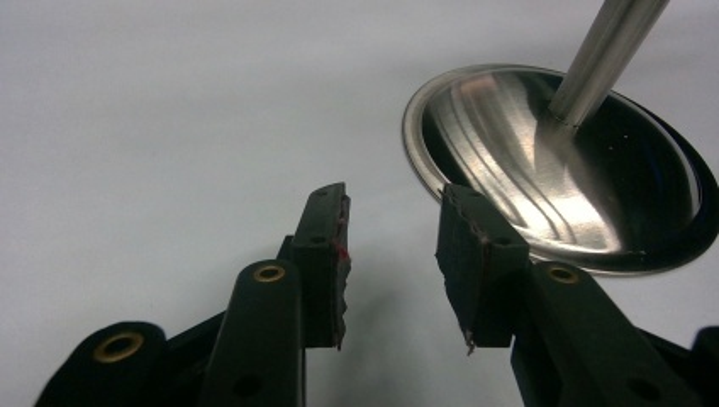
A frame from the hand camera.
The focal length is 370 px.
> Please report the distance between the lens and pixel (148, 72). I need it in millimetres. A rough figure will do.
About 205 millimetres from the camera.
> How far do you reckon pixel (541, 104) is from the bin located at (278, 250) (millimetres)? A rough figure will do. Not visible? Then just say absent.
absent
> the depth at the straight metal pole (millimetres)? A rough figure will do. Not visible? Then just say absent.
About 145 millimetres.
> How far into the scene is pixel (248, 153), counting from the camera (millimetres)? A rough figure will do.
Roughly 167 millimetres.
